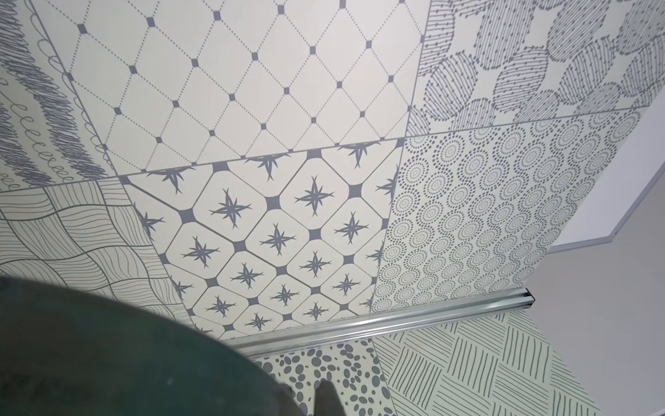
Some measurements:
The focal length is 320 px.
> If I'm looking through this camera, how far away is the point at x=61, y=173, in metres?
0.314 metres
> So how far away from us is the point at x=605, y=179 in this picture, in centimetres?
67.2 centimetres
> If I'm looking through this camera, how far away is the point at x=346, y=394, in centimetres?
57.2 centimetres
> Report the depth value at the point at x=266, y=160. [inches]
14.6 inches
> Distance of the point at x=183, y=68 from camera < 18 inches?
yes
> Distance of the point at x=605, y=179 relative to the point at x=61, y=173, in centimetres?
89.1 centimetres
